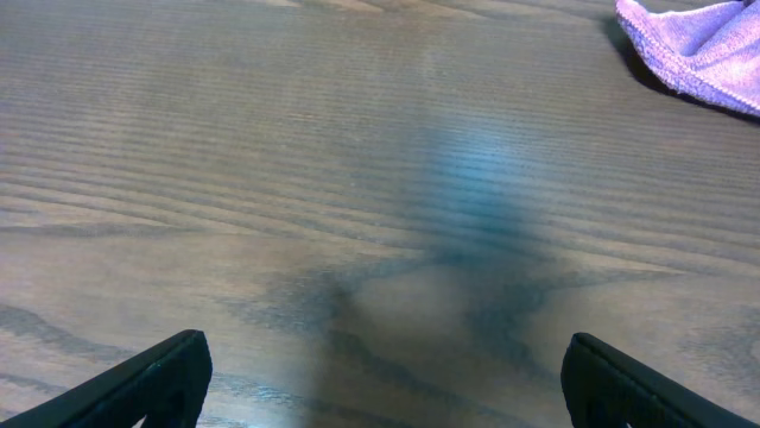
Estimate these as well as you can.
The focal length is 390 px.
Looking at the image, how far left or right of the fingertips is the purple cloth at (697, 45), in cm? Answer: 20.6 cm to the right
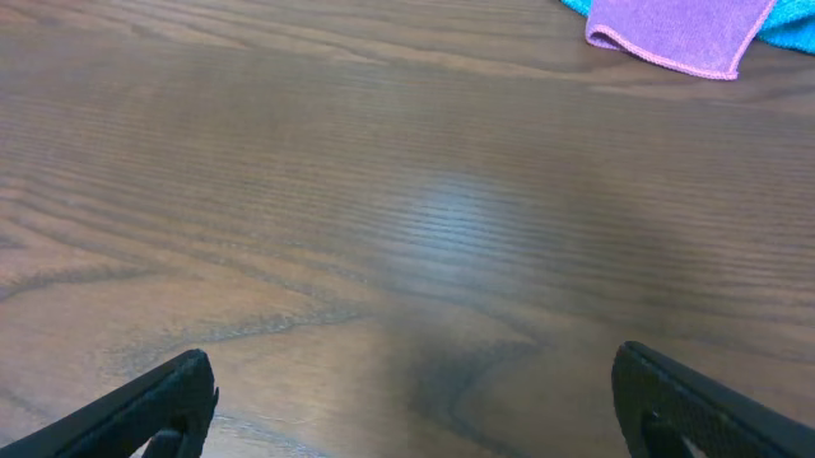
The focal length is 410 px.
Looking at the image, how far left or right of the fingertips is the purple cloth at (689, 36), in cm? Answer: 19.3 cm to the right
